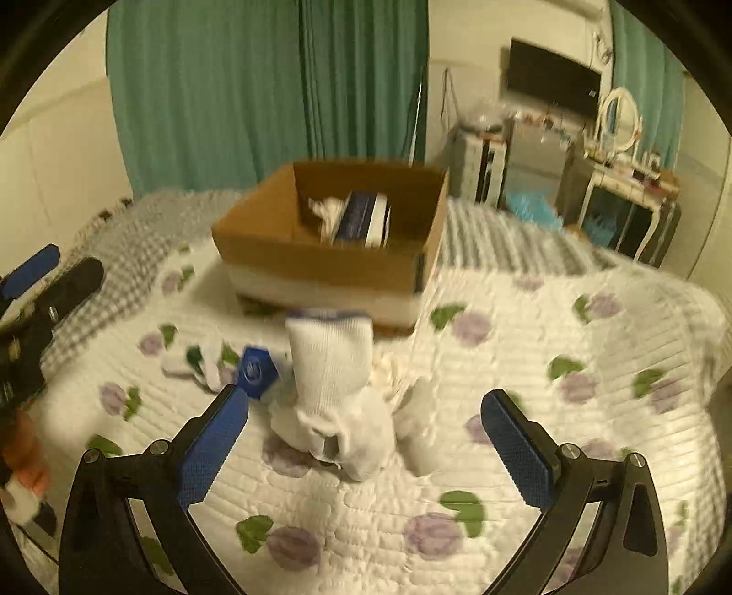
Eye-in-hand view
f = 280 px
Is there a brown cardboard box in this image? Yes
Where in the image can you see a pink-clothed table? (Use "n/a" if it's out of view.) n/a
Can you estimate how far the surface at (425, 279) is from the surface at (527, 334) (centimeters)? 15.4 centimeters
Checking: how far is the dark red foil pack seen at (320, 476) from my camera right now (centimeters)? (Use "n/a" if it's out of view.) n/a
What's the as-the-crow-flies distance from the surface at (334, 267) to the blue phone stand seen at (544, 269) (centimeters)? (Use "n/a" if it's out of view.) n/a
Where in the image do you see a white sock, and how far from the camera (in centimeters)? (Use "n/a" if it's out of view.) (330, 366), 17.7 centimeters
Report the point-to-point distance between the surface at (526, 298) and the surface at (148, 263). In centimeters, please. 58.6 centimeters
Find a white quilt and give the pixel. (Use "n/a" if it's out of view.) (458, 457)
